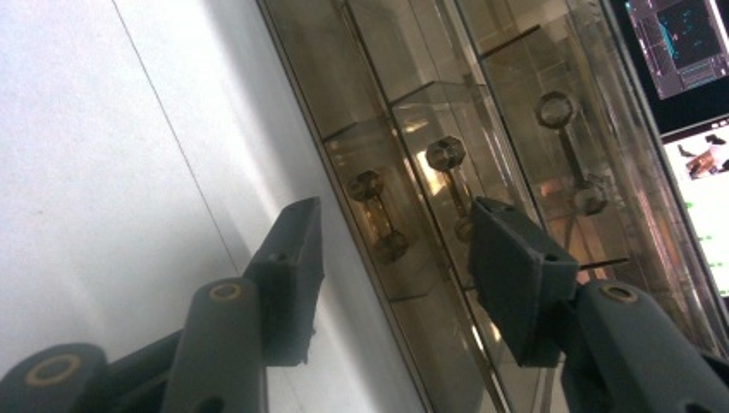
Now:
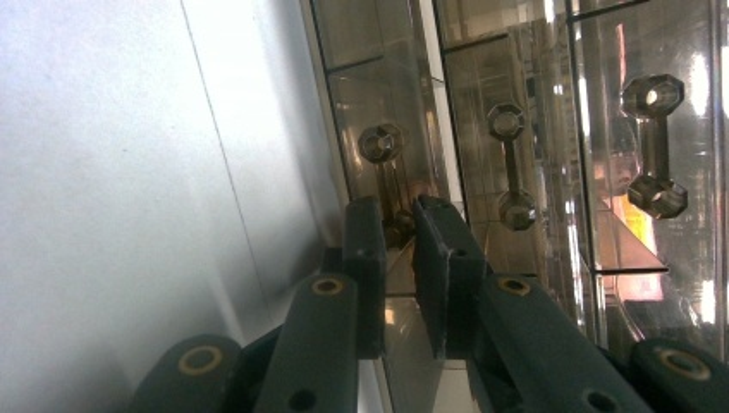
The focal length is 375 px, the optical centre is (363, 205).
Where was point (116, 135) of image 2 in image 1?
[137, 234]
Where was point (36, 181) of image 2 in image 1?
[92, 272]
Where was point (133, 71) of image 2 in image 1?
[144, 192]
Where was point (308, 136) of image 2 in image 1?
[297, 196]
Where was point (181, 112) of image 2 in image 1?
[181, 208]
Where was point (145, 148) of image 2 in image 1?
[157, 238]
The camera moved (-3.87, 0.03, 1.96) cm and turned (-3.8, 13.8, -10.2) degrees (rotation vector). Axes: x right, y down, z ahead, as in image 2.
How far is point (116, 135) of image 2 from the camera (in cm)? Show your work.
Match in image 1: (137, 234)
Lens distortion: small
Corrected for the turn = (137, 234) rotated by (3.8, -13.8, 10.2) degrees = (-10, 154)
Shift in x = -10 − 116 = -126 px
Pixels from centre = -10 − 363 = -373 px
Depth = (focal length × move right − pixels from centre × move ahead) / shift = (375 × (-3.87) − (-373) × 1.96) / (-126) = (-1451.25 − (-731.08)) / (-126) = -720.17 / (-126) = 5.7 cm
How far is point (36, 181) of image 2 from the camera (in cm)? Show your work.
Match in image 1: (92, 272)
Lens distortion: small
Corrected for the turn = (92, 272) rotated by (3.8, -13.8, 10.2) degrees = (-84, 190)
Shift in x = -84 − 36 = -120 px
Pixels from centre = -84 − 363 = -447 px
Depth = (focal length × move right − pixels from centre × move ahead) / shift = (375 × (-3.87) − (-447) × 1.96) / (-120) = (-1451.25 − (-876.12)) / (-120) = -575.13 / (-120) = 4.8 cm
